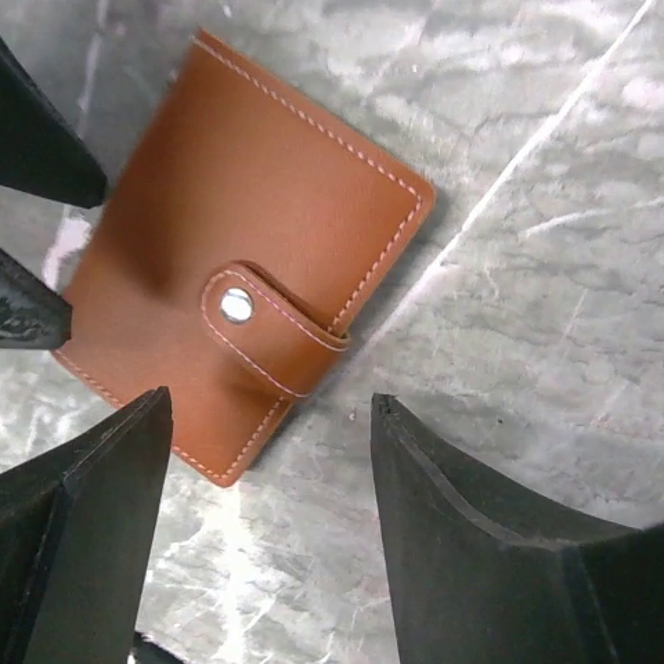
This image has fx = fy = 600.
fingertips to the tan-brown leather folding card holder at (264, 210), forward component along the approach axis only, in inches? 1.6 inches.
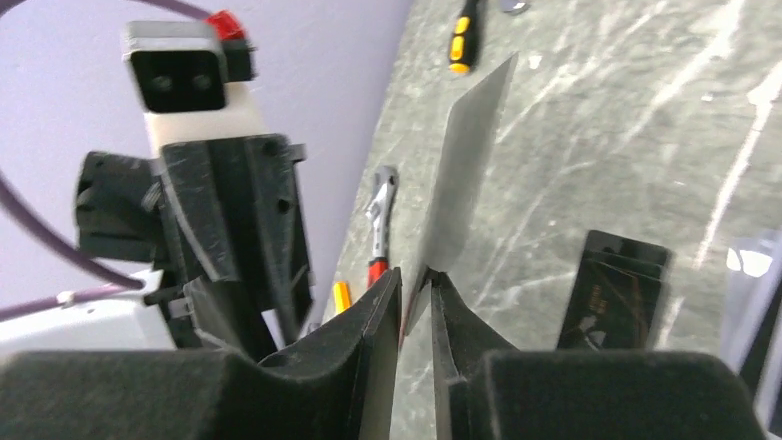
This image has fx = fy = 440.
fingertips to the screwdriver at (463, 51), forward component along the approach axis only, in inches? 12.2 inches.
